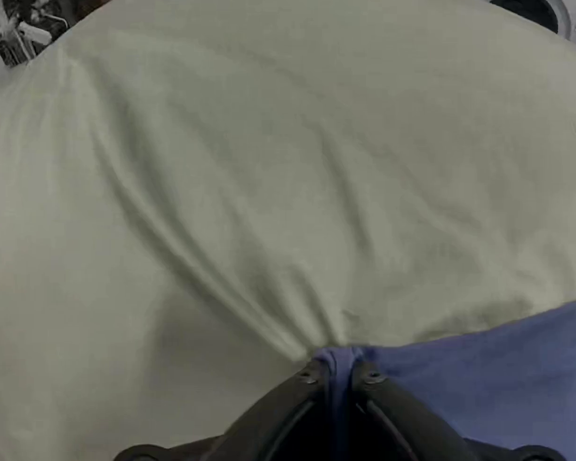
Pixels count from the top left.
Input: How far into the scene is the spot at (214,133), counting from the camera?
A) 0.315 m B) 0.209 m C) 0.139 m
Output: C
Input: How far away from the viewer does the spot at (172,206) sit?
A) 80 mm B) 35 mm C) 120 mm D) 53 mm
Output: C
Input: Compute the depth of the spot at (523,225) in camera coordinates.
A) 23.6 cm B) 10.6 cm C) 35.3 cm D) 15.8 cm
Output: B
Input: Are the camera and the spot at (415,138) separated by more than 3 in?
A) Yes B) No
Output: A
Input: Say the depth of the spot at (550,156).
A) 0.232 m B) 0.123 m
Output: B
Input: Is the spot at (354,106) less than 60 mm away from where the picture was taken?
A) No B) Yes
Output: A
